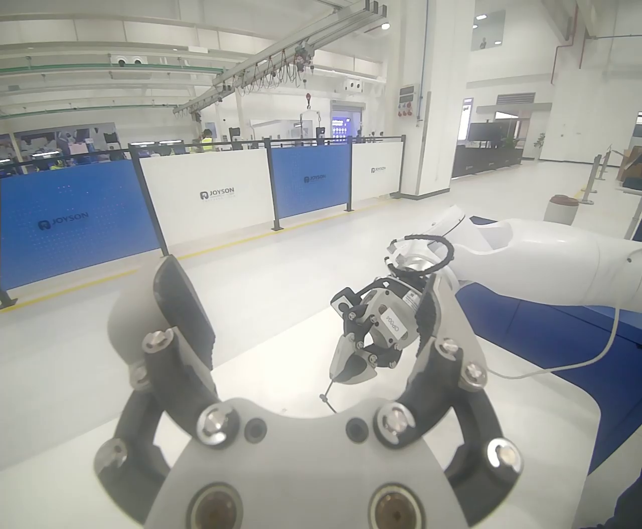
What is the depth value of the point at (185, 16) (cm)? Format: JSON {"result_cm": 352.6}
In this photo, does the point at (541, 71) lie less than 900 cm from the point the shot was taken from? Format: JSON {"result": true}
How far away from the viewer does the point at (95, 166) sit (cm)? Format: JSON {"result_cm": 210.9}
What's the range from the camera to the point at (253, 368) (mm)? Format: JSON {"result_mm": 539}
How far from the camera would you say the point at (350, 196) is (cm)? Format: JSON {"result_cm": 408.7}
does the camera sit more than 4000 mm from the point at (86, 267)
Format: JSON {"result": false}
